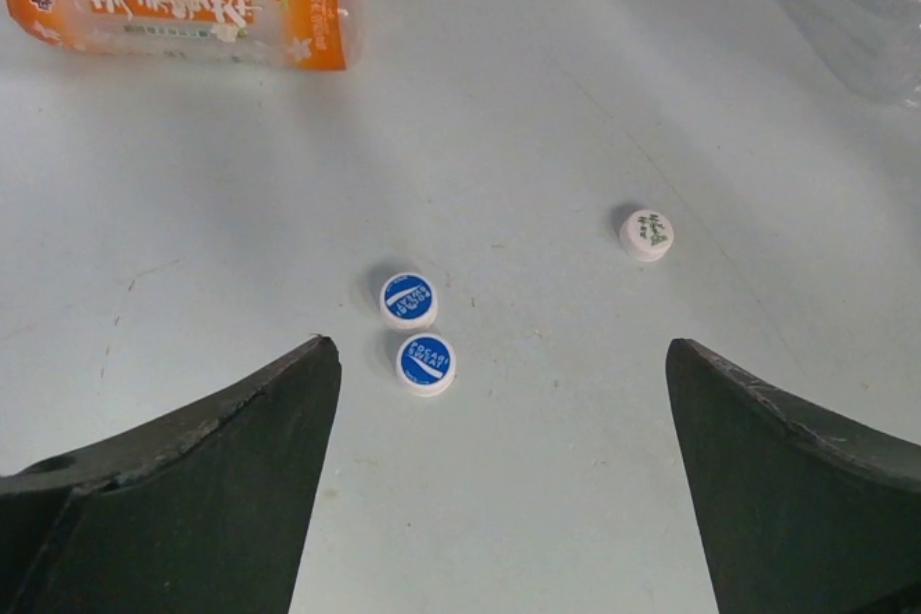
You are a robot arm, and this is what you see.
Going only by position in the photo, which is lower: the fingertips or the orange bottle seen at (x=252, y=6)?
The fingertips are lower in the photo.
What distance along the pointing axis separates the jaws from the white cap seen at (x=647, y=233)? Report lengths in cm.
16.0 cm along the approach axis.
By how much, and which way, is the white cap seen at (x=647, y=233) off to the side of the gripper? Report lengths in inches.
Looks like 3.3 in right.
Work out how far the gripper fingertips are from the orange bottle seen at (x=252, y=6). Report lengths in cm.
Roughly 27.2 cm.
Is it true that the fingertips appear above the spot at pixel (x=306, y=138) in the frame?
No.
